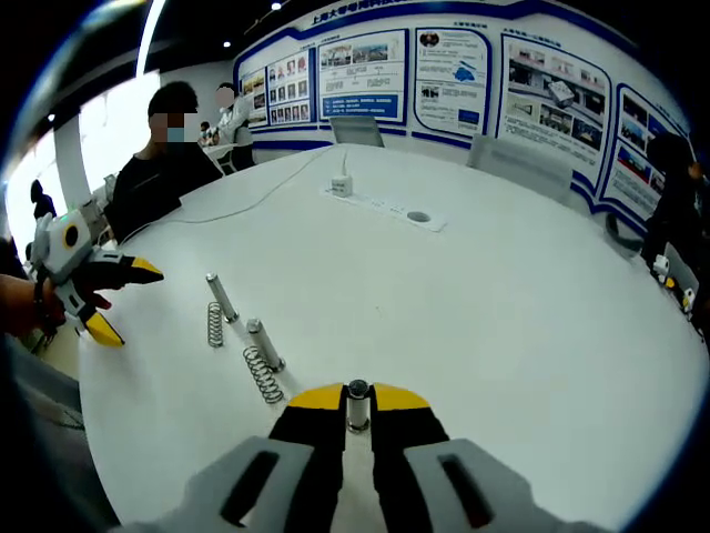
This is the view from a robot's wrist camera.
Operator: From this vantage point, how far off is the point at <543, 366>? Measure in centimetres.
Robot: 16.3 centimetres
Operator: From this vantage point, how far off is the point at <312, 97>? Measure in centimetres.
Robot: 226.6 centimetres
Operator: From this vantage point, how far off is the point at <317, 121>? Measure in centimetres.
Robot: 245.6 centimetres
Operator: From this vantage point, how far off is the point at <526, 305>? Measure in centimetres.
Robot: 22.6 centimetres
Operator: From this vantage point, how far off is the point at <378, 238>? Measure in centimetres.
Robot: 33.1 centimetres
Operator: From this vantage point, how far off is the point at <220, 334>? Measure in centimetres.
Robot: 19.5 centimetres
